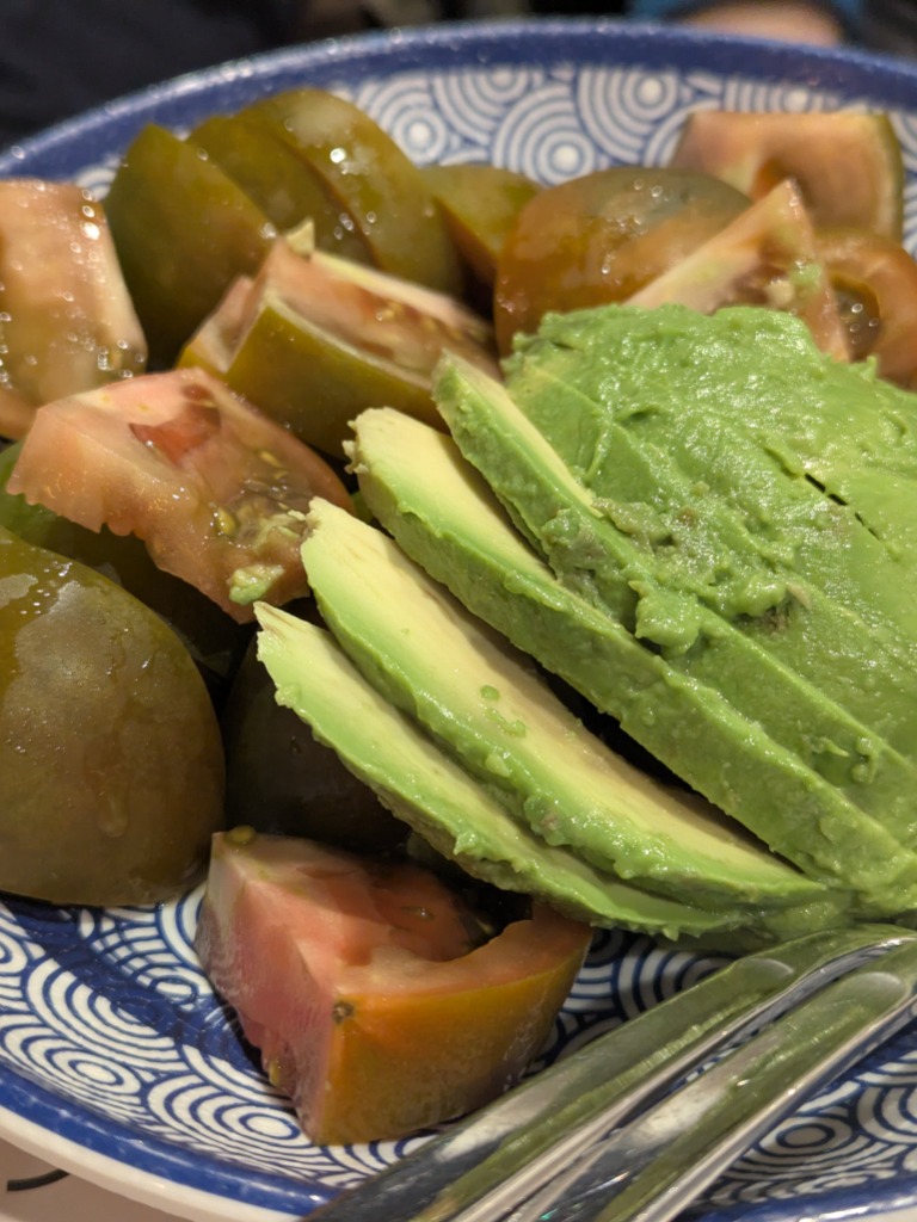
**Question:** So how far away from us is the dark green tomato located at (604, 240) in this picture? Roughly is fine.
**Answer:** 29 centimeters

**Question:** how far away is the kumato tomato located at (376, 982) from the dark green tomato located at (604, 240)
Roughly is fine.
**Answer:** 13 centimeters

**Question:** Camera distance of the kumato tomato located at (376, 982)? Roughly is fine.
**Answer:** 22 centimeters

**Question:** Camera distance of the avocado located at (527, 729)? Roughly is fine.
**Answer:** 22 centimeters

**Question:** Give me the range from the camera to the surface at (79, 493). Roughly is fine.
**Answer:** 24 centimeters

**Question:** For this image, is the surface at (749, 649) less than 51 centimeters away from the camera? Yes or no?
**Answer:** yes

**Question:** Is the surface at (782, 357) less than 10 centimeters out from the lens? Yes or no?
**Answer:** no

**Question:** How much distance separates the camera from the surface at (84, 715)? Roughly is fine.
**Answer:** 23 centimeters

